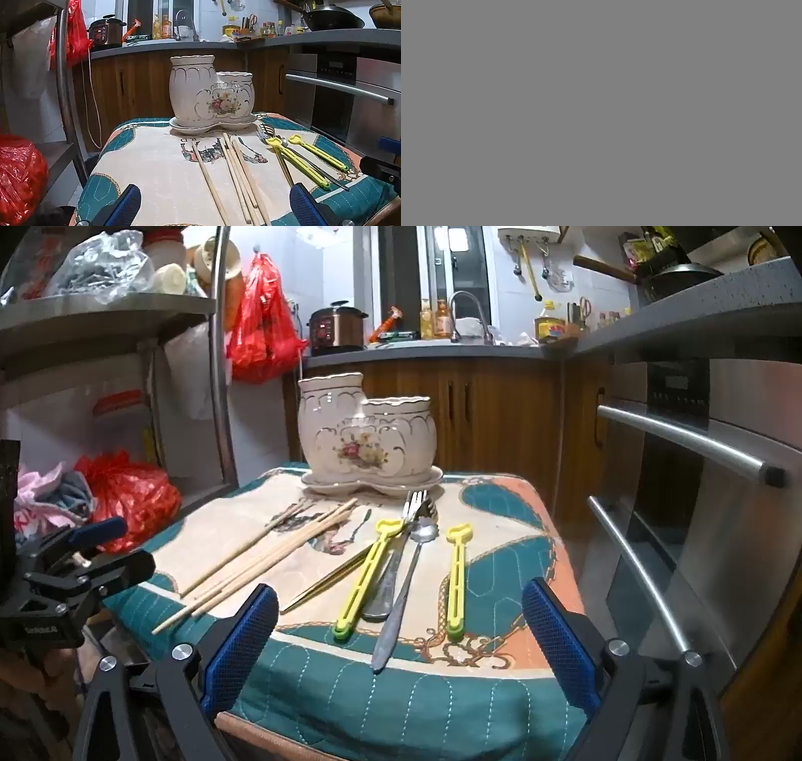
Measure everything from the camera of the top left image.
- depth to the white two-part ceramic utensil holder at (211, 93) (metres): 0.33
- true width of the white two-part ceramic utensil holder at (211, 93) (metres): 0.17
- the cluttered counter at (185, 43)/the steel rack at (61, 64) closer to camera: steel rack
